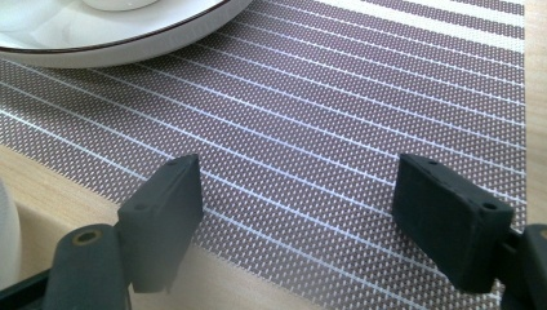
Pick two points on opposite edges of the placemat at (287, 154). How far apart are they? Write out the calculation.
Real span ≈ 21.1 cm
Edges: (25, 154), (524, 154)
Span in the image = 524 - 25 = 499 px
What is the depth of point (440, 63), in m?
0.142
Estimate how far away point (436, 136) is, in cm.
12.1
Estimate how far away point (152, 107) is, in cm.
13.1
